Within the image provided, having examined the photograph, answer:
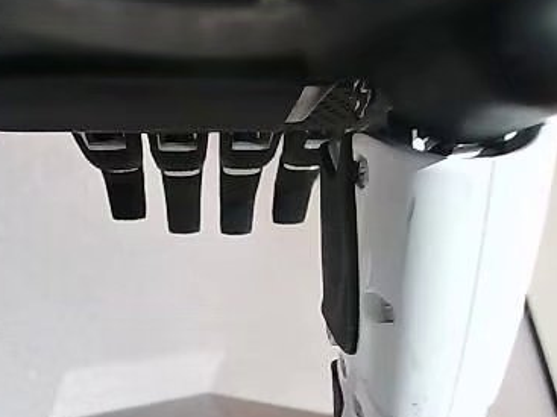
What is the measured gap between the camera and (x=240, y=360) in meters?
0.780

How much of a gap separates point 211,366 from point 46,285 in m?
0.284

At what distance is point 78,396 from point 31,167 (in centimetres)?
30.3

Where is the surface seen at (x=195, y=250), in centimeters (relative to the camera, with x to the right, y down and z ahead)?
(-13.3, 6.8, 76.6)

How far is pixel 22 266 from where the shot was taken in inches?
22.60

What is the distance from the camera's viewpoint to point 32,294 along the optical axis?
1.875ft

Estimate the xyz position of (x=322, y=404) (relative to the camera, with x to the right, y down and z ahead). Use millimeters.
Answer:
(82, 366, 901)

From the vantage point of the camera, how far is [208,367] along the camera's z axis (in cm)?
72.8

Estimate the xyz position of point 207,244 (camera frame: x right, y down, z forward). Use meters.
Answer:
(-0.116, 0.060, 0.789)

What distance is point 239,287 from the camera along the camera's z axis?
0.816 meters

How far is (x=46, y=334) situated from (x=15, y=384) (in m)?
0.068

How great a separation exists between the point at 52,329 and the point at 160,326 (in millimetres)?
157

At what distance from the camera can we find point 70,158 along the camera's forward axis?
0.657 metres

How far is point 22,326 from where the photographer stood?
55.4 cm

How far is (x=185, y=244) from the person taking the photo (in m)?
0.756

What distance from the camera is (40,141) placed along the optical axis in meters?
0.634
